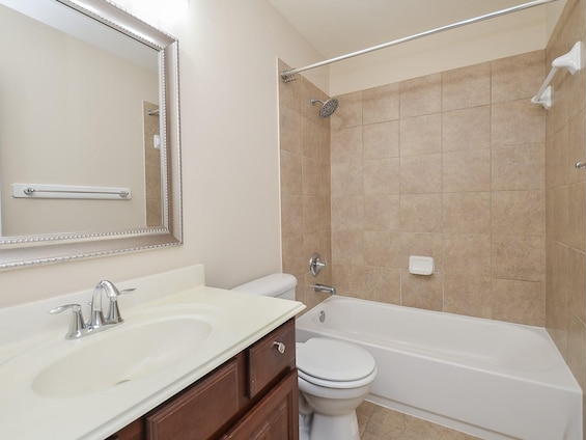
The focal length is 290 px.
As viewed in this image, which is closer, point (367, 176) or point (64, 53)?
point (64, 53)

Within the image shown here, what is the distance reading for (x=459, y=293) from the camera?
2.06 metres

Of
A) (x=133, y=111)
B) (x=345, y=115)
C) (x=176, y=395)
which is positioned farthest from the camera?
(x=345, y=115)

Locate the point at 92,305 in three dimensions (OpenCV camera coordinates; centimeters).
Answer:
(-58, 25, 85)

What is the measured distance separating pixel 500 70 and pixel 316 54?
1301 millimetres

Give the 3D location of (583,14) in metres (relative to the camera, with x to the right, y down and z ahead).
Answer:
(1.21, -0.85, 1.16)

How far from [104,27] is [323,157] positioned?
5.49 feet

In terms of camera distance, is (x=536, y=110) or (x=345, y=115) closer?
(x=536, y=110)

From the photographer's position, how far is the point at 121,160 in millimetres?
1056

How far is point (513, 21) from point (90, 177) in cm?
256

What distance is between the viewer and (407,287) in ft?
7.33

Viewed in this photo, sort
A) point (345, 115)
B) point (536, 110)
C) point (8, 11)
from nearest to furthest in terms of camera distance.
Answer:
point (8, 11) < point (536, 110) < point (345, 115)

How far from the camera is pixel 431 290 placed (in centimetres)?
215

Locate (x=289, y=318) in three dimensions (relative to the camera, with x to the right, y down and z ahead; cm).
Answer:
(-1, 32, 95)

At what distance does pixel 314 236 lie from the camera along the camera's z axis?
2.26 m

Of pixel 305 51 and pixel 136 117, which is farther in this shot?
pixel 305 51

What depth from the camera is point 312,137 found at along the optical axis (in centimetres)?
222

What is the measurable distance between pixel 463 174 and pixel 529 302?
0.95 metres

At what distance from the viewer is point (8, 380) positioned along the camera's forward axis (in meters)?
0.60

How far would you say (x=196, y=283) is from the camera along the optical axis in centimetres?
123

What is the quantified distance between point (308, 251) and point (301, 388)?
1.00 m

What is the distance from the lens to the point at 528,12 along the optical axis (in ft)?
5.89

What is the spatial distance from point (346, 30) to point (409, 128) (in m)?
0.83
